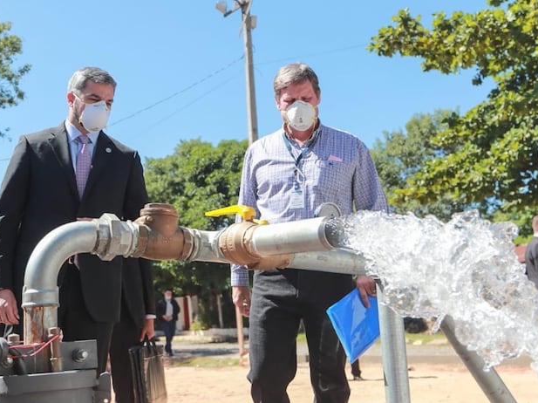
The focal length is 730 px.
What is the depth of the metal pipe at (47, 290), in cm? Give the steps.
Opposite edges: (85, 220), (26, 344)
Physical size ≈ 35.1 cm
Apparent size = √((85 - 26)² + (344 - 220)²) = 137 px
Depth = focal length × physical size / apparent size = 730 × 35.1 / 137 = 187.0 cm
